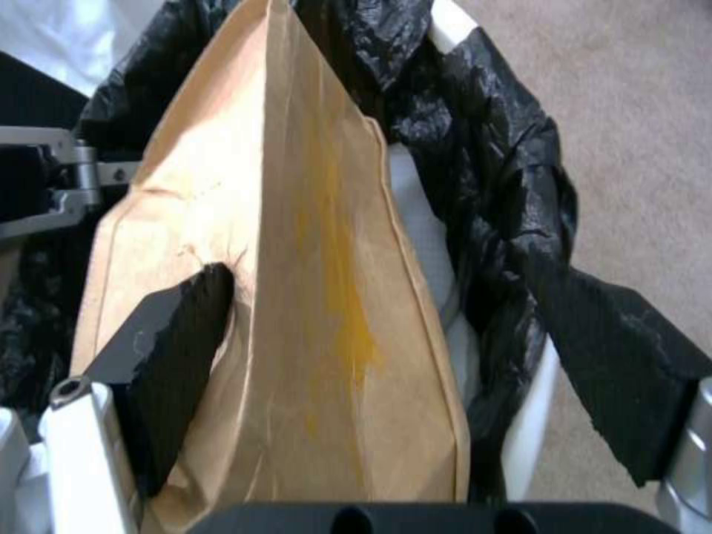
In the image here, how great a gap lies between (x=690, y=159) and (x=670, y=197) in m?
0.099

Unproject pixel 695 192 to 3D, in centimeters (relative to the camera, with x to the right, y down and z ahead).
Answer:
(62.1, -9.9, 66.1)

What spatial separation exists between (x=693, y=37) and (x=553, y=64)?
0.340m

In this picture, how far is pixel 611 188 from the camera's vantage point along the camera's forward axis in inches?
26.46

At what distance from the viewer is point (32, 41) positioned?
0.364 metres

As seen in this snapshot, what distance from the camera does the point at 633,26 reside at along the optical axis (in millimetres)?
880

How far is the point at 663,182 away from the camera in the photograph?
674 millimetres

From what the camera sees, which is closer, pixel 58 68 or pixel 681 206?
pixel 58 68

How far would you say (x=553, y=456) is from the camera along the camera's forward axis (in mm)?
483

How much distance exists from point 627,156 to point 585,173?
0.097 m

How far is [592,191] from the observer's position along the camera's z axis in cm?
67.2

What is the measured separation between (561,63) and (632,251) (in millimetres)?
400

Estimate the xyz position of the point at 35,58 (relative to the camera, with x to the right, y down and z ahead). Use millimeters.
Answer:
(-331, -158, 371)

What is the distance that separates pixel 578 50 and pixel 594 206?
14.61 inches

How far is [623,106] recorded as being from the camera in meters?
0.764

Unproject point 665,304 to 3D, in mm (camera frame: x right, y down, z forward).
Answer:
(491, 48, 571)

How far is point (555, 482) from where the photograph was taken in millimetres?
471

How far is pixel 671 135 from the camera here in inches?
28.50

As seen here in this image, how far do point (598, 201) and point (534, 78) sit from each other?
0.279 m
